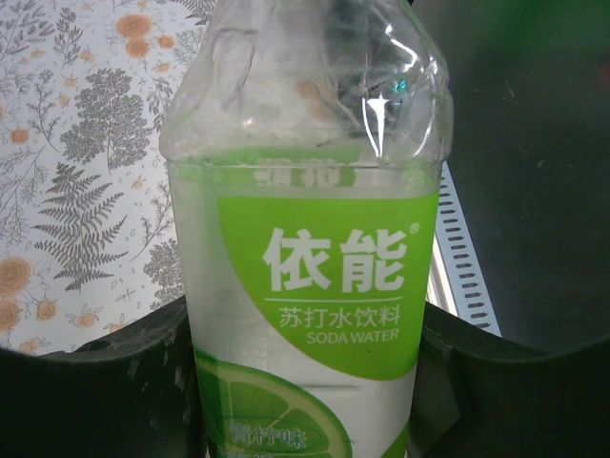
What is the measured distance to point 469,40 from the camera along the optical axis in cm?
55.1

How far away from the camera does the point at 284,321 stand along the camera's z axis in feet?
0.23

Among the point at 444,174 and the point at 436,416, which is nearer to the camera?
the point at 436,416

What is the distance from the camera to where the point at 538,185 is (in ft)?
1.52

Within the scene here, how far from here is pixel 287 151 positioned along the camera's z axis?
6.2cm

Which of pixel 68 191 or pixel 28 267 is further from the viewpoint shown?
pixel 68 191

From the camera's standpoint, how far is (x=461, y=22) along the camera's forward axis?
0.56 meters

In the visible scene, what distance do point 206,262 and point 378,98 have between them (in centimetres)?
4.3

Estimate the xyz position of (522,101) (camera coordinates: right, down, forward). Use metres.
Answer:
(0.305, -0.177, 0.510)

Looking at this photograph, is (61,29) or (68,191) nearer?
(68,191)

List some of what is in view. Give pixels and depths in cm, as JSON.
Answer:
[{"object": "label", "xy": [315, 277], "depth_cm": 6.6}]

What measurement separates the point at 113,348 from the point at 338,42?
7.1cm

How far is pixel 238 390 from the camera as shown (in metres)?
0.08

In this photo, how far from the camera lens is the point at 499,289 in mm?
414

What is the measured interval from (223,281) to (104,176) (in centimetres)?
42.9

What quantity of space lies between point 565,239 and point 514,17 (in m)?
0.36

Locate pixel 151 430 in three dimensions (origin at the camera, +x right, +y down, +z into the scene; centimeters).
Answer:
(-2.7, 3.6, 6.6)

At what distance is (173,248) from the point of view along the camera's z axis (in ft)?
1.34
